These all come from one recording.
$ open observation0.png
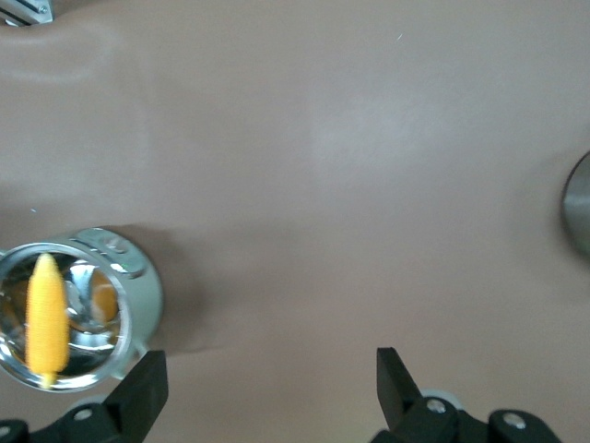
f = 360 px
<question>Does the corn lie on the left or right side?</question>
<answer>left</answer>
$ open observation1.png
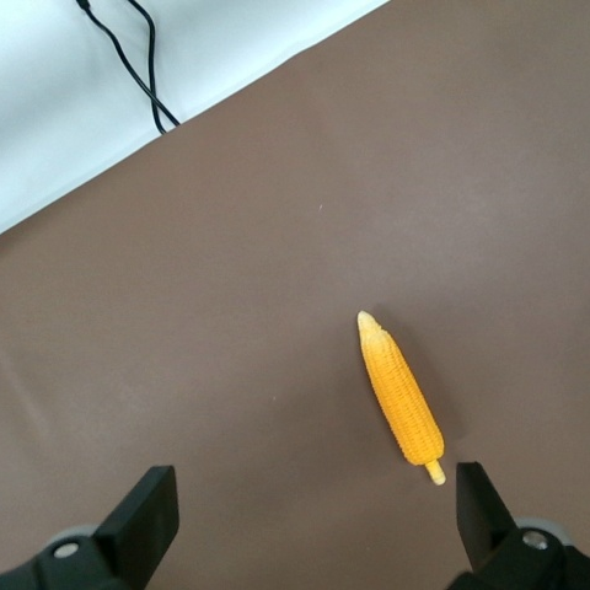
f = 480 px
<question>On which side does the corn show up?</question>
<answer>right</answer>
